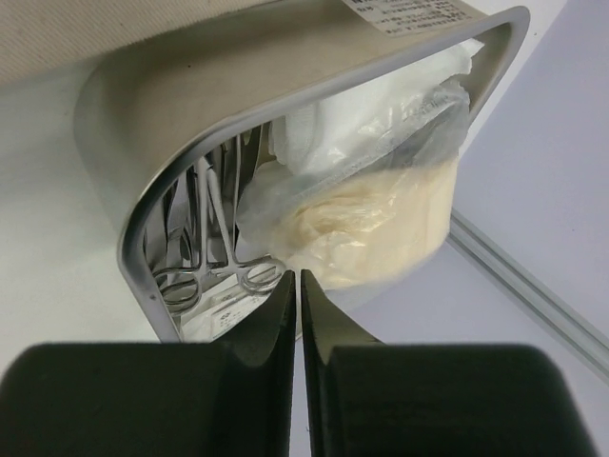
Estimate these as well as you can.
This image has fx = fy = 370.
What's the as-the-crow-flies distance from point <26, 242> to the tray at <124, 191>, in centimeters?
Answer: 6.2 centimeters.
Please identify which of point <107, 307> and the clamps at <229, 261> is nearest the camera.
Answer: Point <107, 307>.
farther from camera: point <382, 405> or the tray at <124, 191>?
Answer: The tray at <124, 191>.
